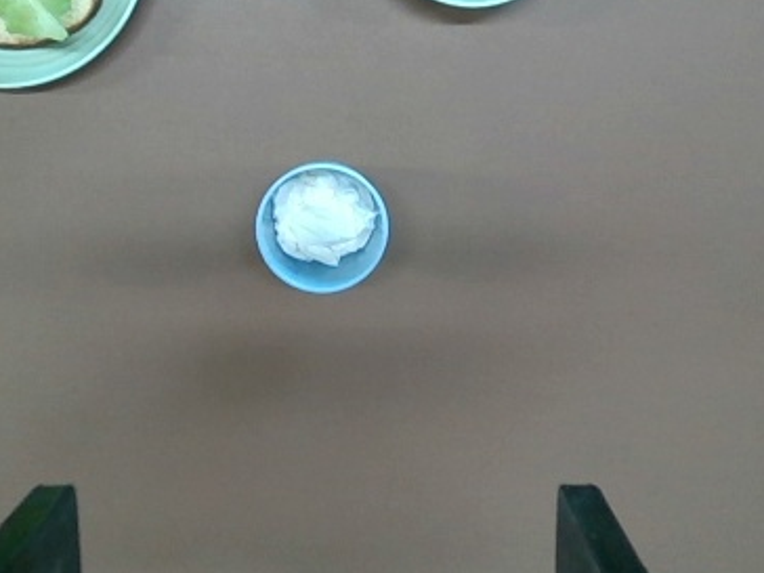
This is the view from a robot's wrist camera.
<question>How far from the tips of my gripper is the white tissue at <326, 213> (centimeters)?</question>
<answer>Approx. 36.2 centimeters.</answer>
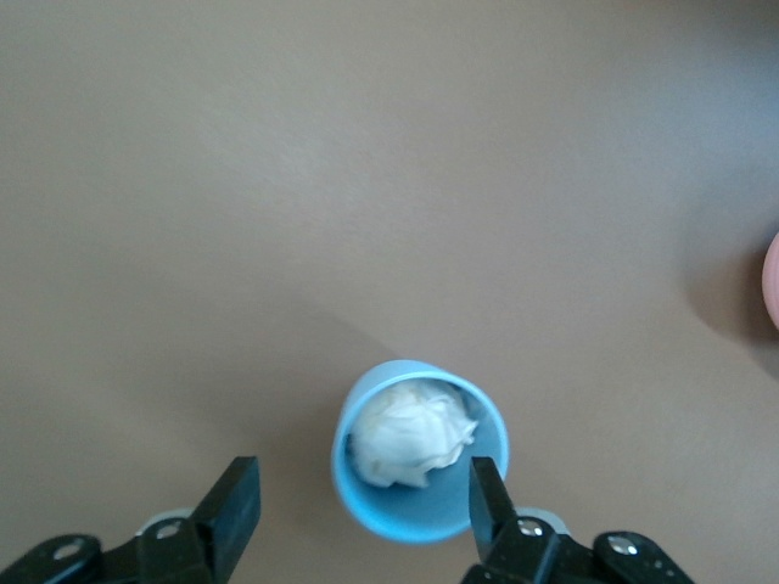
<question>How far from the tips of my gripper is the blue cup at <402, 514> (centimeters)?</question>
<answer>Approx. 8.1 centimeters.</answer>
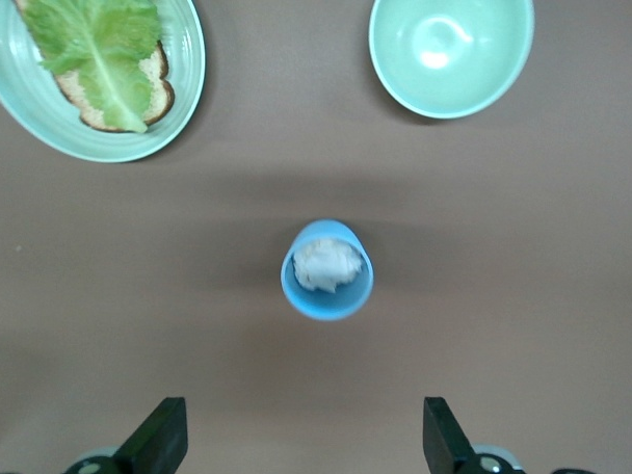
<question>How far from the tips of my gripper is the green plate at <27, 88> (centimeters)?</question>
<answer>Approx. 40.9 centimeters.</answer>
